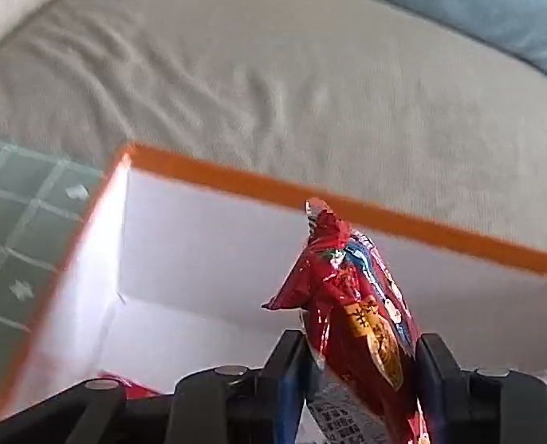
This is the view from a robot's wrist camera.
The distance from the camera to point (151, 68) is 545 mm.
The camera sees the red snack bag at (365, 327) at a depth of 131 mm.
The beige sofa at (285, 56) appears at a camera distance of 619 mm.
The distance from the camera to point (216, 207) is 297 mm.
